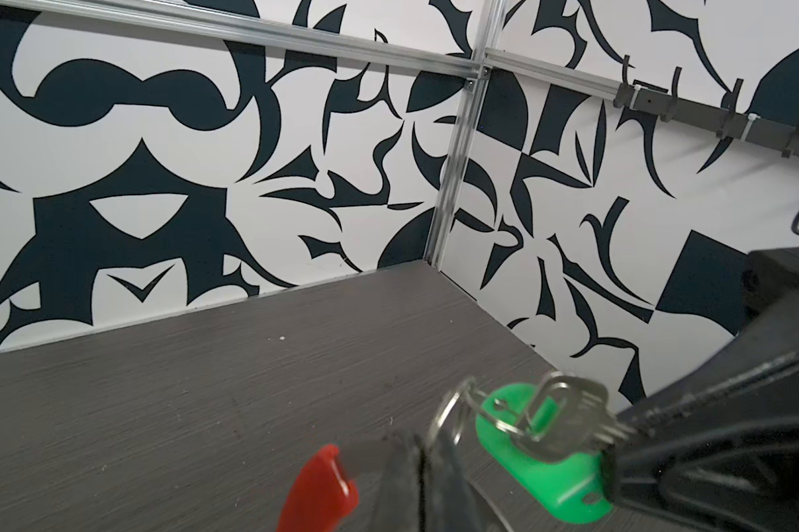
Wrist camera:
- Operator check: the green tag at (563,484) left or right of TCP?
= right
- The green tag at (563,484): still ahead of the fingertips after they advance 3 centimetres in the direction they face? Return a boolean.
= False
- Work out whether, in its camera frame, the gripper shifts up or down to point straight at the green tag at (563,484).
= down
